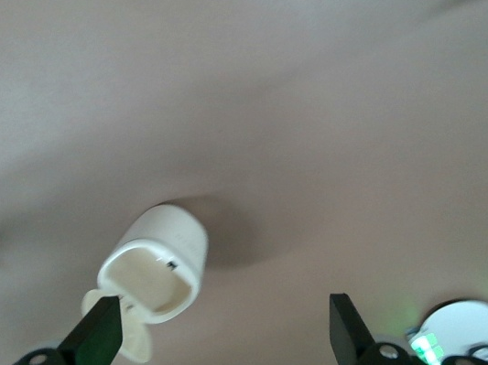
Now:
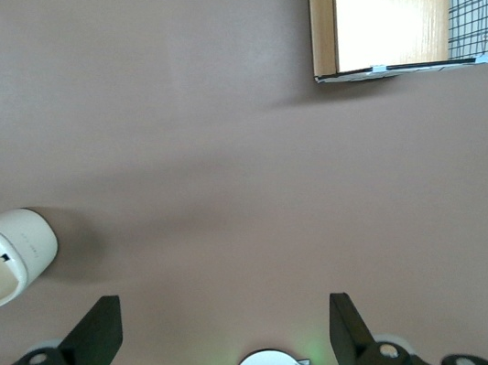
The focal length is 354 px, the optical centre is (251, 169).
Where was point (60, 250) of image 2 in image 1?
[210, 237]
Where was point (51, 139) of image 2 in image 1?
[171, 121]
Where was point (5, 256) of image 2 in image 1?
[171, 264]
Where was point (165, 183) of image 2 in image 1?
[311, 142]
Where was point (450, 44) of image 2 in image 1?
out of view
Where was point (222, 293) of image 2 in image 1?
[394, 250]
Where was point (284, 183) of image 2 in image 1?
[461, 109]
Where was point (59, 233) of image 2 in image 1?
[203, 221]
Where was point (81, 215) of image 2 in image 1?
[223, 198]
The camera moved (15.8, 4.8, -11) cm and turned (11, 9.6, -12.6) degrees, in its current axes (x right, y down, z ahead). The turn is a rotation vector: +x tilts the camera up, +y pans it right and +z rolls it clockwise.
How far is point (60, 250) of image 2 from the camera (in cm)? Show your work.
In image 1: (210, 237)
Lens distortion: small
Without the rotation = (210, 237) rotated by (-11, -9.6, 12.6) degrees = (121, 296)
Disparity in x = 121 - 60 = 61 px
Pixels from centre = 121 - 251 = -130 px
Depth = (focal length · move right - pixels from centre · move ahead) / disparity = (354 · 15.8 - (-130) · (-11)) / 61 = (5593.2 - 1430) / 61 = 4163.2 / 61 = 68.2 cm
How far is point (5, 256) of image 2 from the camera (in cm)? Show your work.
In image 1: (171, 264)
Lens distortion: small
Without the rotation = (171, 264) rotated by (-11, -9.6, 12.6) degrees = (67, 320)
Disparity in y = 320 - 256 = 64 px
Pixels from centre = 320 - 169 = 151 px
Depth = (focal length · move down - pixels from centre · move ahead) / disparity = (354 · 4.8 - 151 · (-11)) / 64 = (1699.2 - (-1661)) / 64 = 3360.2 / 64 = 52.5 cm
